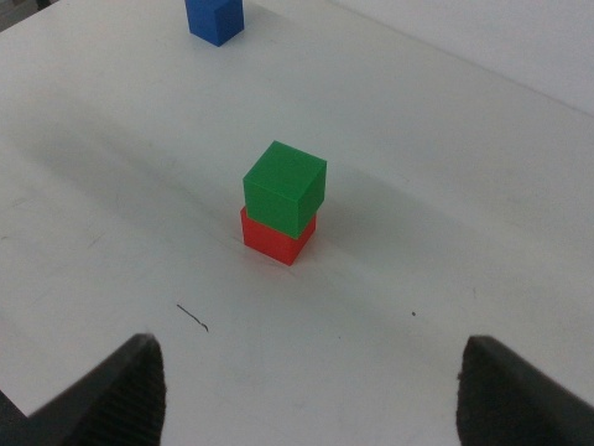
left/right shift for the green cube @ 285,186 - left by 0.6 cm
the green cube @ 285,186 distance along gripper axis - 32.2 cm
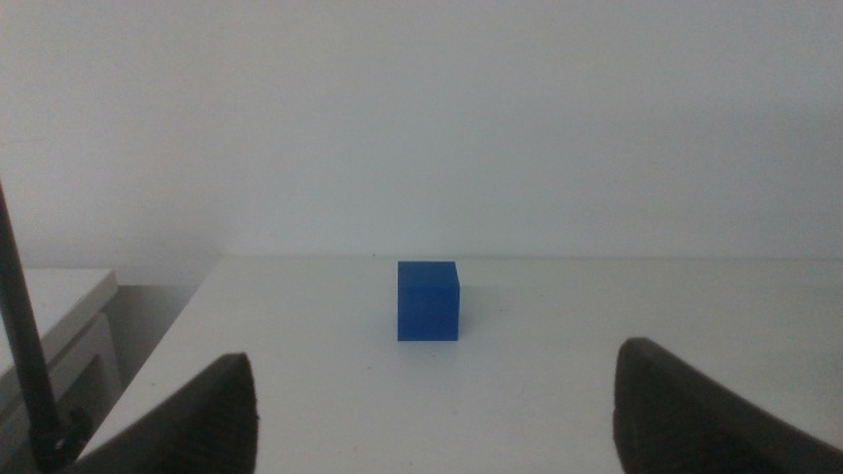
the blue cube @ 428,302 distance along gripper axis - 32.5 cm
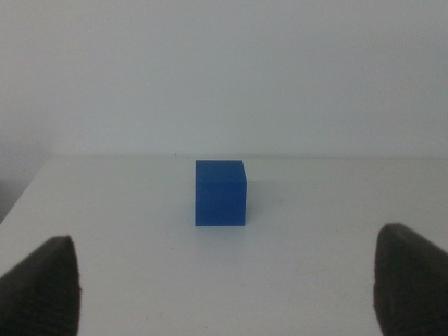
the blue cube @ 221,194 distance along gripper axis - 32.5 cm
